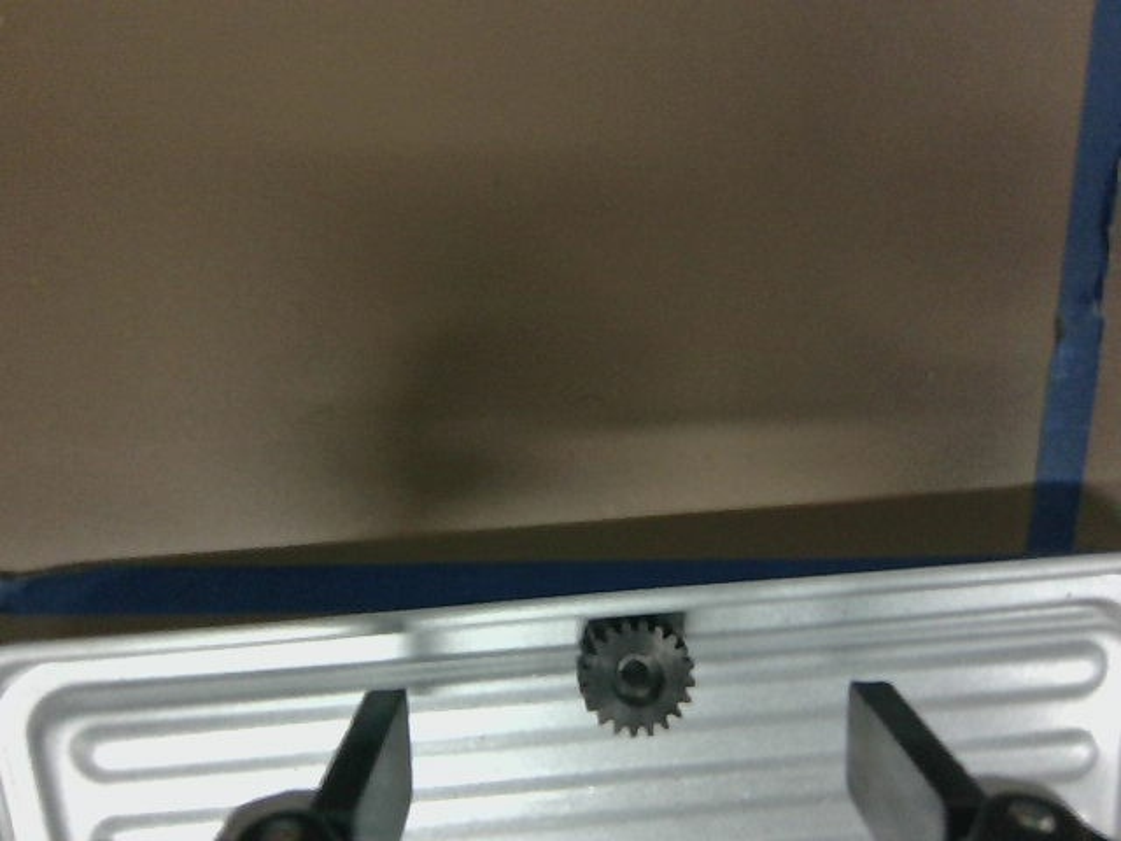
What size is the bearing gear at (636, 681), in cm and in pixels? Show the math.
Physical span ≈ 2.0 cm
Opposite edges: (636, 619), (636, 733)
Apparent span = 733 - 619 = 114 px
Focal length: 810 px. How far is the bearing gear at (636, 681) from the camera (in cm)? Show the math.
Distance = focal length · physical span / apparent span = 810 · 2.0 / 114 = 14.2 cm
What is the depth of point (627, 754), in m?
0.17
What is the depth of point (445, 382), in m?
0.15
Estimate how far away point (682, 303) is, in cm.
15.0
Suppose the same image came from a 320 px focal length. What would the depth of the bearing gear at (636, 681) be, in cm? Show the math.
Distance = focal length · physical span / apparent span = 320 · 2.0 / 114 = 5.6 cm
